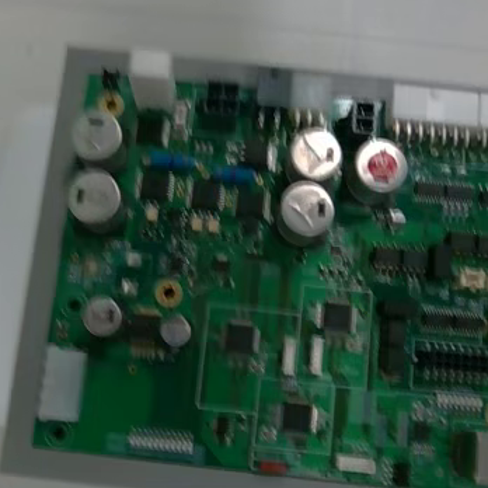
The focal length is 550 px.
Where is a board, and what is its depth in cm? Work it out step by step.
Pixel: (417, 333)
Edge pixels: (286, 474), (324, 107)
Size in pixels = sqrt((324 - 286)^2 + (474 - 107)^2) = 369 px
Physical size: about 13.1 cm
Distance from the camera = focal length * physical size / size in pixels = 550 * 13.1 / 369 = 19.5 cm
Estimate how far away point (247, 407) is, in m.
0.19
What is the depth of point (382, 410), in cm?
19.1
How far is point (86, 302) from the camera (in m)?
0.20
